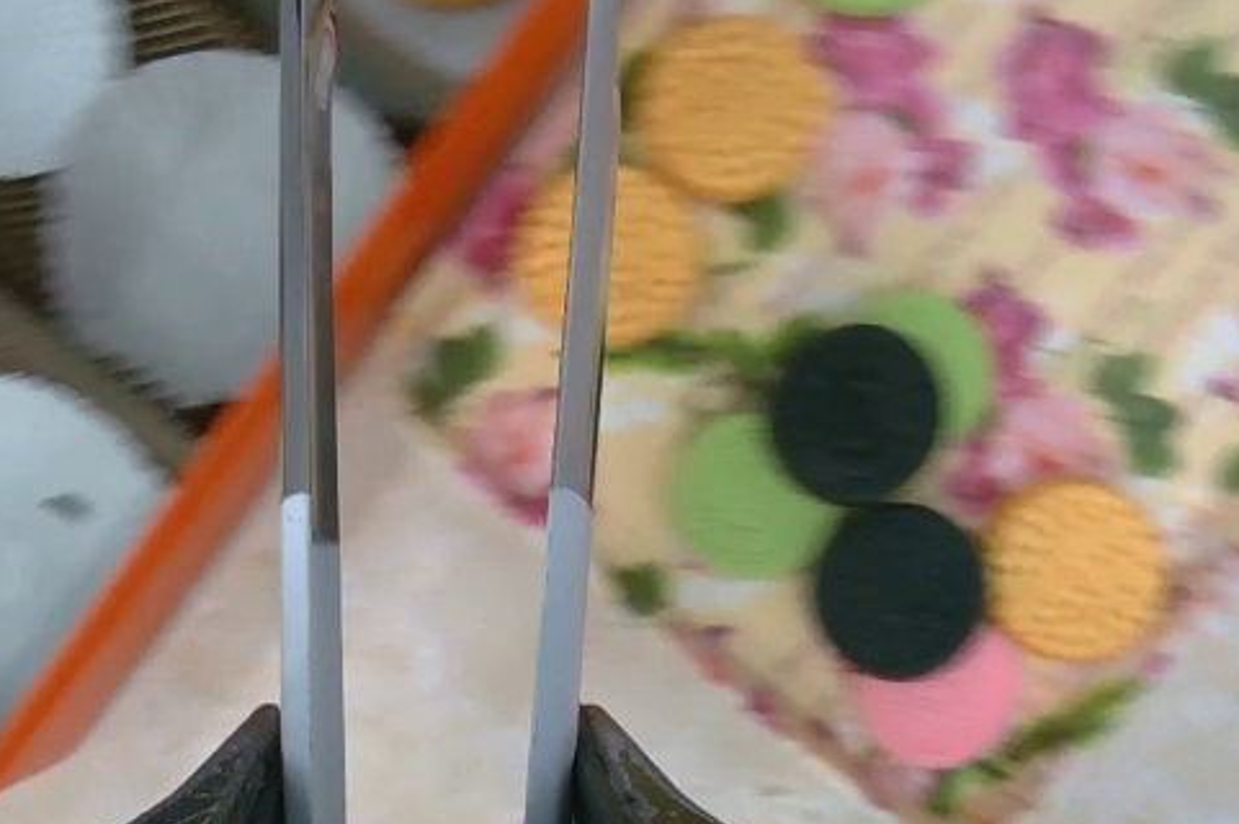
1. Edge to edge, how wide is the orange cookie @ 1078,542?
approximately 46 mm
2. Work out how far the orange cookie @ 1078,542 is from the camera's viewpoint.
approximately 289 mm
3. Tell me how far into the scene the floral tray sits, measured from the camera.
approximately 295 mm
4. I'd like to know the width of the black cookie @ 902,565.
approximately 41 mm
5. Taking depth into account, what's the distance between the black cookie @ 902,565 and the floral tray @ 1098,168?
approximately 121 mm
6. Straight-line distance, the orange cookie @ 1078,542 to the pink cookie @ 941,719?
approximately 58 mm
